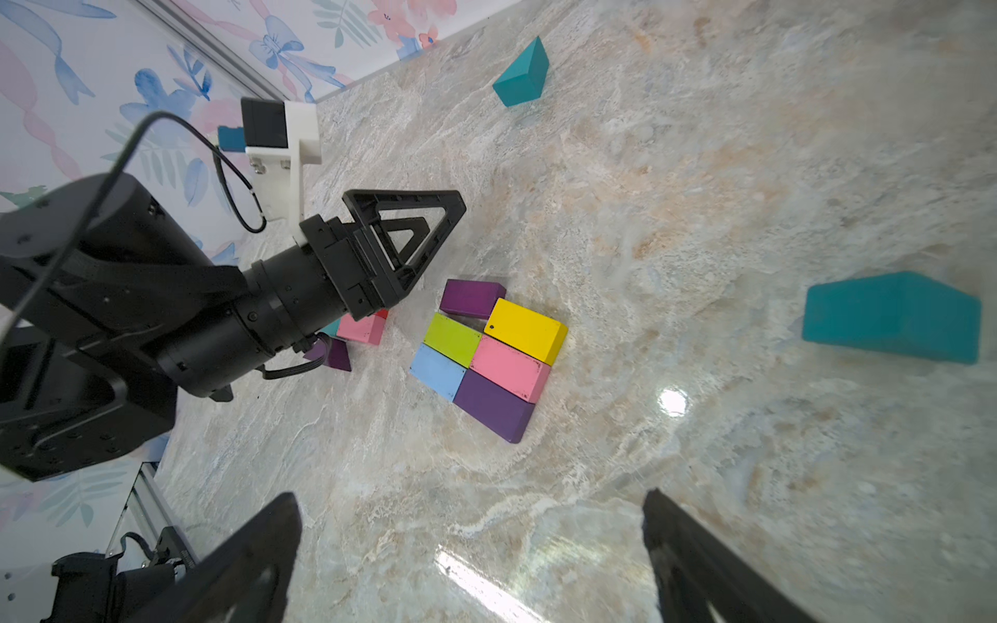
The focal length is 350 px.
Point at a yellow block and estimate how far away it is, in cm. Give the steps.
Location: (535, 334)
Endpoints: (491, 313), (560, 346)
Size in pixels = √((560 − 491)² + (346 − 313)²) = 76 px
True size ≈ 6.3 cm
Distance = focal length × true size ÷ size in pixels = 350 × 6.3 ÷ 76 = 29.0 cm
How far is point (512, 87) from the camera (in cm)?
35.0
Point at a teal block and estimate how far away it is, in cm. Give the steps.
Location: (517, 87)
Endpoints: (513, 63), (541, 90)
Size in pixels = √((541 − 513)² + (90 − 63)²) = 39 px
True size ≈ 3.6 cm
Distance = focal length × true size ÷ size in pixels = 350 × 3.6 ÷ 39 = 32.3 cm
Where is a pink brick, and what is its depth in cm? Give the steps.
Location: (507, 366)
Endpoints: (475, 352), (543, 386)
Size in pixels = √((543 − 475)² + (386 − 352)²) = 76 px
True size ≈ 6.2 cm
Distance = focal length × true size ÷ size in pixels = 350 × 6.2 ÷ 76 = 28.6 cm
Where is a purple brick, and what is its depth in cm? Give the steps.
Location: (496, 407)
Endpoints: (483, 423), (503, 388)
Size in pixels = √((503 − 483)² + (423 − 388)²) = 40 px
True size ≈ 2.9 cm
Distance = focal length × true size ÷ size in pixels = 350 × 2.9 ÷ 40 = 25.4 cm
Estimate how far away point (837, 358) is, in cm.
18.1
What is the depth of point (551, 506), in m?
0.237
